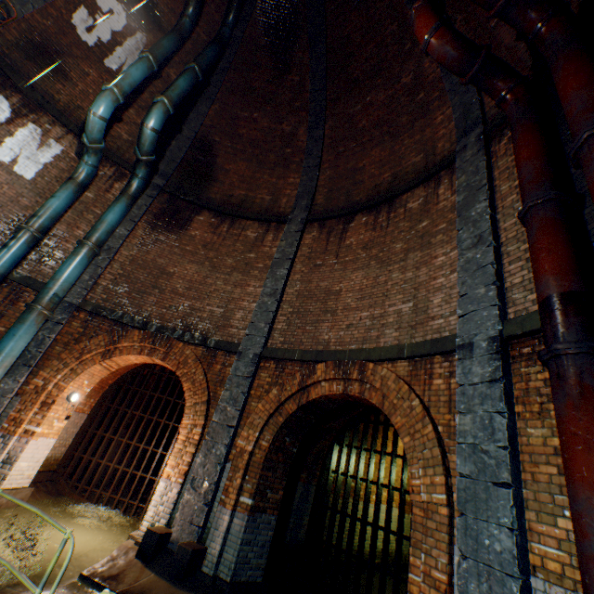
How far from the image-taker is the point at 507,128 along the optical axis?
238 inches

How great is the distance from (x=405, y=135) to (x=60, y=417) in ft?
41.7

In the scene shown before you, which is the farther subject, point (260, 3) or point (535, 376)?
point (260, 3)

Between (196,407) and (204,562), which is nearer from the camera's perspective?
(204,562)

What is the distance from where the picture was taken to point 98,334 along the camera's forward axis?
8.33 meters

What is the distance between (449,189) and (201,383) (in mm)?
7720

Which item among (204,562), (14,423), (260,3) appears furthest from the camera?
(260,3)

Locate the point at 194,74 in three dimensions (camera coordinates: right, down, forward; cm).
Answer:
(-341, -738, 987)

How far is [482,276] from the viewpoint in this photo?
15.6 ft

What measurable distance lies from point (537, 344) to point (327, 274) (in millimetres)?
5401

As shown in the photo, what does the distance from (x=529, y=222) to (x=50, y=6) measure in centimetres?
1407

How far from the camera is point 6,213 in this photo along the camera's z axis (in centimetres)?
811

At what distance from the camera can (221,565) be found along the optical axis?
5633 mm

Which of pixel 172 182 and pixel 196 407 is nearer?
pixel 196 407

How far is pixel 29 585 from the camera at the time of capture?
309 cm

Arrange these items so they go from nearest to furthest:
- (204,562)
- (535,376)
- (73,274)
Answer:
1. (535,376)
2. (204,562)
3. (73,274)

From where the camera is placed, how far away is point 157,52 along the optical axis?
9430 mm

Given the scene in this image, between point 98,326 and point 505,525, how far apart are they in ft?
31.4

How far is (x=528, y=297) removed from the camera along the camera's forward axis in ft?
13.5

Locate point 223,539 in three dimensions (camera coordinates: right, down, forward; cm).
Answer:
(-142, 469, 573)

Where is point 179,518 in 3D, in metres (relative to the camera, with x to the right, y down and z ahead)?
(-2.42, 4.57, 6.13)

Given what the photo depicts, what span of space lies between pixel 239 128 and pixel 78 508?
45.7 ft

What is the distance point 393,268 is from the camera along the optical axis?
7.08 m
